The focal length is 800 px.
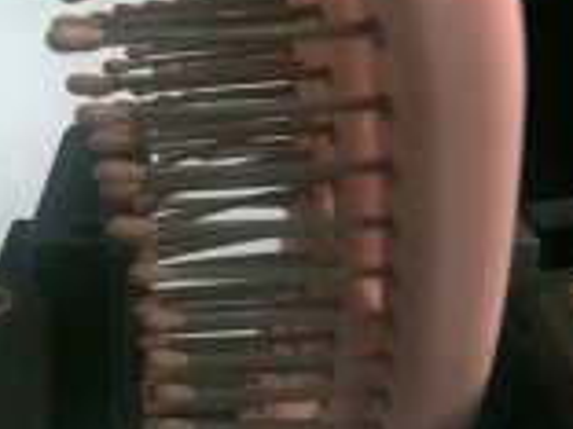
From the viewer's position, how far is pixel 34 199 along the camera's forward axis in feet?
0.997

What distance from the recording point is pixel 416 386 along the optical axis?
3.04 inches

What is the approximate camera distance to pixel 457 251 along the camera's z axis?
0.070 metres

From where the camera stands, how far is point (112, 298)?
0.263ft

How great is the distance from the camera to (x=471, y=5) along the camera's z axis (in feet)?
0.203

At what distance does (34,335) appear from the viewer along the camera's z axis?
0.069 metres

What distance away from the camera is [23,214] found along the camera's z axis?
297mm

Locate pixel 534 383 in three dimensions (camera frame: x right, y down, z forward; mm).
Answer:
(22, 15, 77)

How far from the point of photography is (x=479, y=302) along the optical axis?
0.073 m

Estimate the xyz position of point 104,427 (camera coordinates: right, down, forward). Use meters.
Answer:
(-0.019, 0.022, 0.084)

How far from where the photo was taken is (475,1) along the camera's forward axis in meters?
0.062
